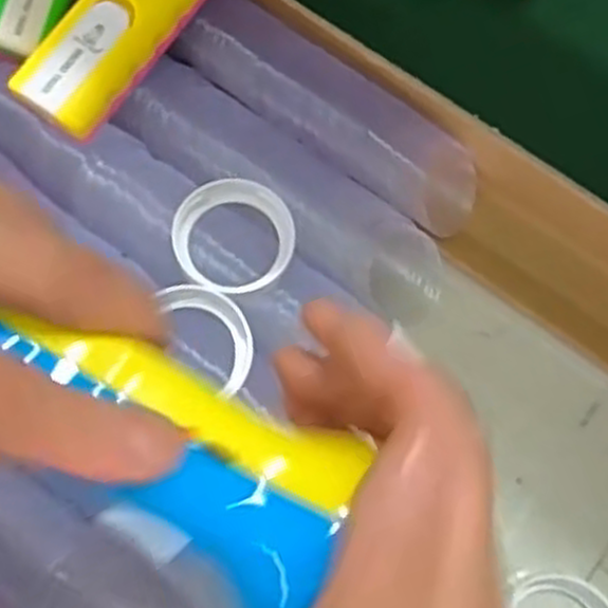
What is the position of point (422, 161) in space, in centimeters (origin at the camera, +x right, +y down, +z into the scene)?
(5.9, -7.1, 40.5)

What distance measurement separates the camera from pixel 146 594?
35.3cm

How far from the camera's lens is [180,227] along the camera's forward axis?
0.378 m

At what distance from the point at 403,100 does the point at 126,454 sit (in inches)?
10.34

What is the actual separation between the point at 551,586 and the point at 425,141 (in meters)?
0.204

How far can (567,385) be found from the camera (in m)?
0.404

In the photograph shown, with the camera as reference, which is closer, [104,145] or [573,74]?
[104,145]

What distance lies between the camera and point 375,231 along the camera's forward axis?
398 millimetres

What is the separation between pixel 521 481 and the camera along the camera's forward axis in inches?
15.51

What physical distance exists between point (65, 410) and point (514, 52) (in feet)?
1.423

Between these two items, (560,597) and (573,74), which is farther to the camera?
(573,74)

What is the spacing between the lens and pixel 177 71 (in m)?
0.404

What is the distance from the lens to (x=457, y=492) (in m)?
0.191

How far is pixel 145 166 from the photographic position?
0.393 metres

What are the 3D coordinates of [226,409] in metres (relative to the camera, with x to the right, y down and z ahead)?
(-0.019, 0.025, 0.218)

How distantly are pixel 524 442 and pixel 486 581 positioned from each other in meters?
0.218

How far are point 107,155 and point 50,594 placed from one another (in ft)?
0.607

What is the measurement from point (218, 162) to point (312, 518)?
237mm

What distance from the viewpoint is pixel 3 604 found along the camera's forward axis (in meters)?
0.350

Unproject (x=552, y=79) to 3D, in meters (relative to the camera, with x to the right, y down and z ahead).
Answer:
(0.162, -0.147, 0.524)
